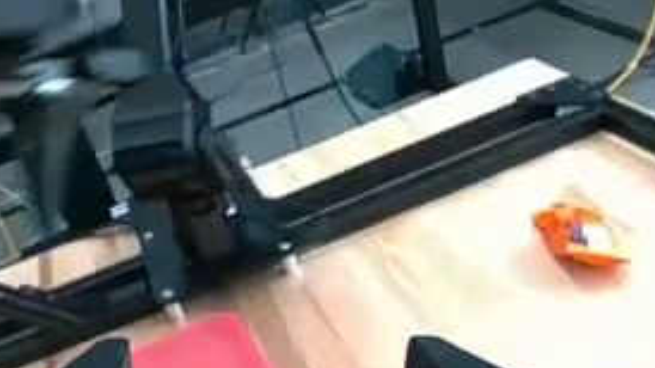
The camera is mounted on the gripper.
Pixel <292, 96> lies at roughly 312.9 cm from the camera.
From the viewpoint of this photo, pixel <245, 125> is 301.4 cm away.
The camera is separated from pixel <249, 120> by 303.4 cm.
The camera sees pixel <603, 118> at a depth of 74.0 cm.
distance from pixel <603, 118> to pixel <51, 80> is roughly 51.5 cm
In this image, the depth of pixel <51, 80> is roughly 40.2 cm.
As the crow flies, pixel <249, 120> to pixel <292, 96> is 21.2 cm.
